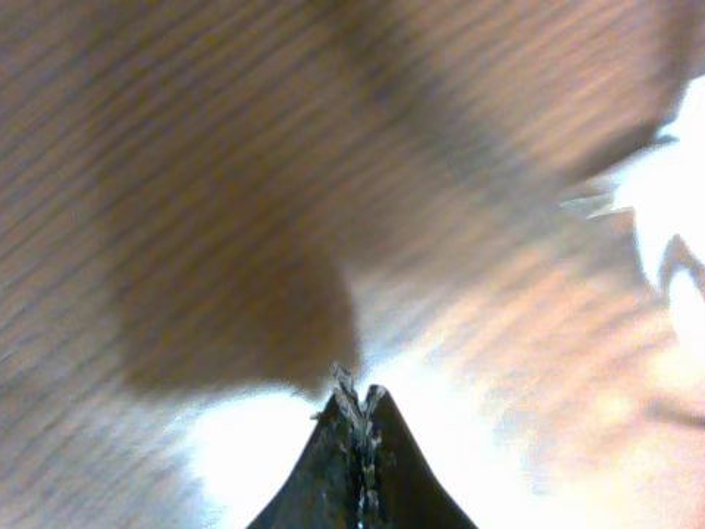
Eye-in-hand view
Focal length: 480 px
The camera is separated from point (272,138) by 0.10 metres.
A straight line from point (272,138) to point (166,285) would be 0.04 metres long.
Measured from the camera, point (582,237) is 0.11 metres away.
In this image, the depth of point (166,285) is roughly 0.10 metres.
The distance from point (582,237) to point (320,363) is 0.07 metres.
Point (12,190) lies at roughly 0.09 metres from the camera.
